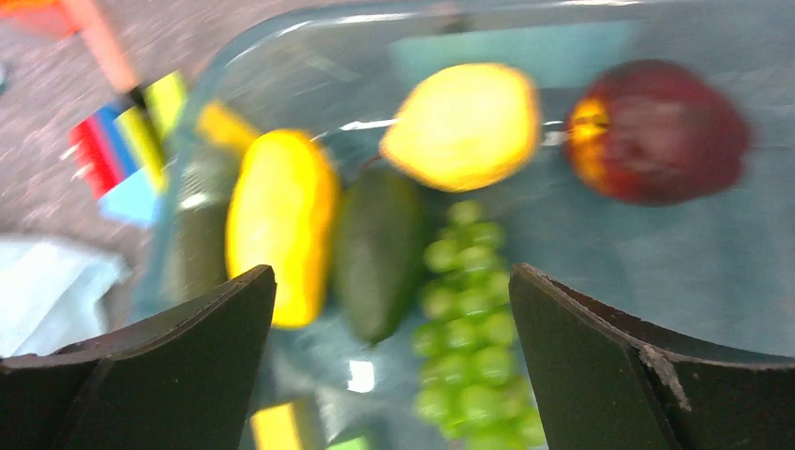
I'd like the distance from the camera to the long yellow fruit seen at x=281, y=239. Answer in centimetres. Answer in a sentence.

The camera is separated from the long yellow fruit seen at x=281, y=239 by 23.3 centimetres.

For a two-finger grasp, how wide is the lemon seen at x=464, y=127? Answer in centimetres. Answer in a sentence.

Width-wise, the lemon seen at x=464, y=127 comes in at 7.3 centimetres.

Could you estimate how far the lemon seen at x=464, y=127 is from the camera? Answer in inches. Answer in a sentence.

The z-distance from the camera to the lemon seen at x=464, y=127 is 8.1 inches.

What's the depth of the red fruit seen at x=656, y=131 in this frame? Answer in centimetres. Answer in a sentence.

The camera sees the red fruit seen at x=656, y=131 at a depth of 18.4 centimetres.

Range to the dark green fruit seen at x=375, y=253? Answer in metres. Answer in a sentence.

Measured from the camera, the dark green fruit seen at x=375, y=253 is 0.219 metres away.

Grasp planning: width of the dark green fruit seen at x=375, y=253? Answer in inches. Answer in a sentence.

The dark green fruit seen at x=375, y=253 has a width of 2.0 inches.

